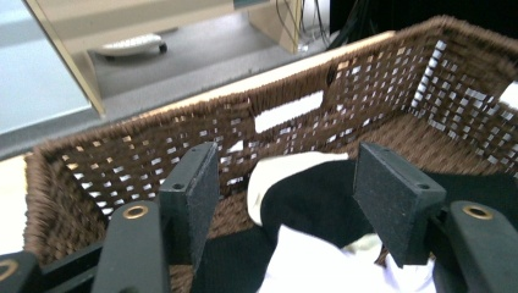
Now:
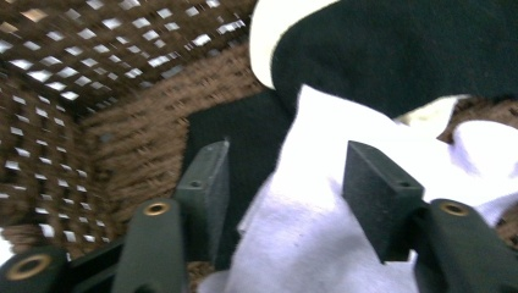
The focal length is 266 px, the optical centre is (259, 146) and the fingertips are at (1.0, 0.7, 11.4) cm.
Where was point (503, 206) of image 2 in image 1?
out of view
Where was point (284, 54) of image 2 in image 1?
[269, 202]
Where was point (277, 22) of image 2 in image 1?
[265, 181]
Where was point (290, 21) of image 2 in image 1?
[273, 181]
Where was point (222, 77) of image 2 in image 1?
[226, 215]
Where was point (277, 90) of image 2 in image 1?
[264, 227]
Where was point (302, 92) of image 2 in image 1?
[281, 229]
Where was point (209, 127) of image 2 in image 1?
[216, 252]
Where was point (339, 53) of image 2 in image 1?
[304, 203]
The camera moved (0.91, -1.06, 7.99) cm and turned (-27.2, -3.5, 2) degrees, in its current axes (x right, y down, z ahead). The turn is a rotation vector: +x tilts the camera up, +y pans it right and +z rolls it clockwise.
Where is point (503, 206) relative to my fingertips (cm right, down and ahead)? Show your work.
Same point in image 1: out of view, so can't triangulate
Depth ≈ 13.2 cm
Right of the camera ≈ 12.3 cm
Down from the camera ≈ 3.0 cm
From the fingertips = (right, down, depth) − fingertips = (12.3, 3.0, 13.2) − (1.0, 0.7, 11.4) = (11.3, 2.3, 1.8) cm
Would closing now pinch that exact spot? no
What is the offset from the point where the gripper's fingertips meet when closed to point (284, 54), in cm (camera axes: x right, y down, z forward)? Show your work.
Same point in image 1: (269, 202)
Lens distortion: small, but the parallax is too slight for a reliable depth
Depth ≈ 15.8 cm
Right of the camera = (x − centre x) × depth ÷ focal length = (284 − 259) × 15.8 ÷ 266 = 1.5 cm
Down from the camera = (y − centre y) × depth ÷ focal length = (54 − 146) × 15.8 ÷ 266 = -5.5 cm
From the fingertips = (right, down, depth) − fingertips = (1.5, -5.5, 15.8) − (1.0, 0.7, 11.4) = (0.5, -6.2, 4.4) cm
Would closing now pinch that exact spot? no
